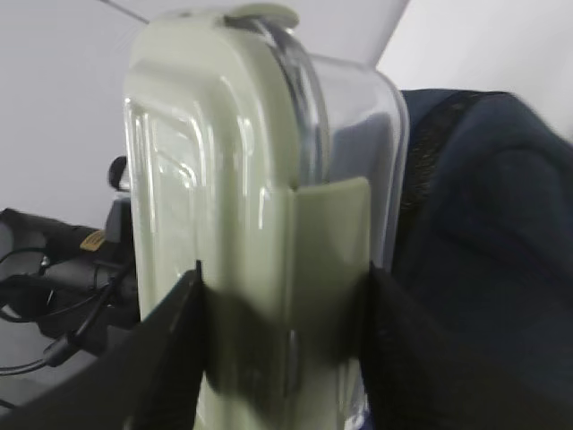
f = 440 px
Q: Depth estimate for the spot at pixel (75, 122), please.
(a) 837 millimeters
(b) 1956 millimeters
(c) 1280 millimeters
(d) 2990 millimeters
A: a
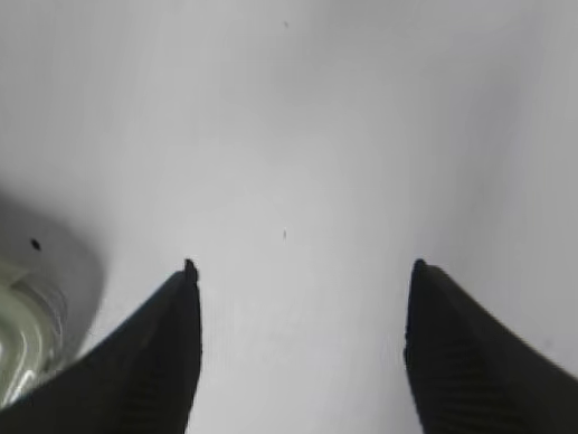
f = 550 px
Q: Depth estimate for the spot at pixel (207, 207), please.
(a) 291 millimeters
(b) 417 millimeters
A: a
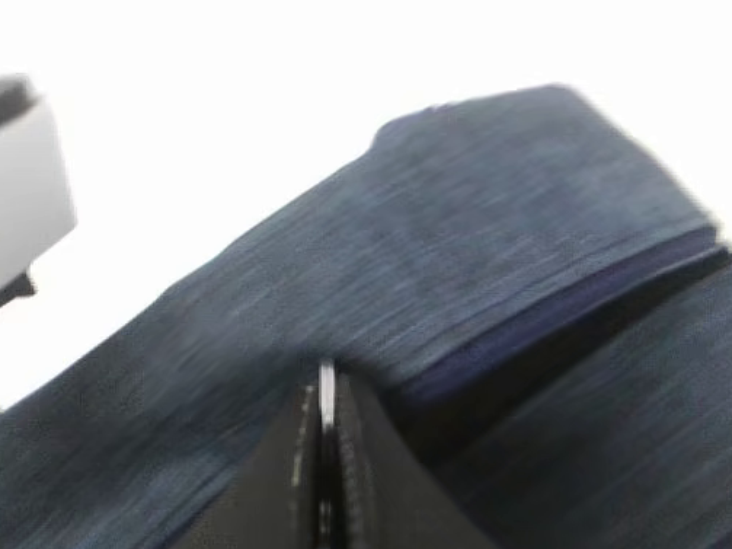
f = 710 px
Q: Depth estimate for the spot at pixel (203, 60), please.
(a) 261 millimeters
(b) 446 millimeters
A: b
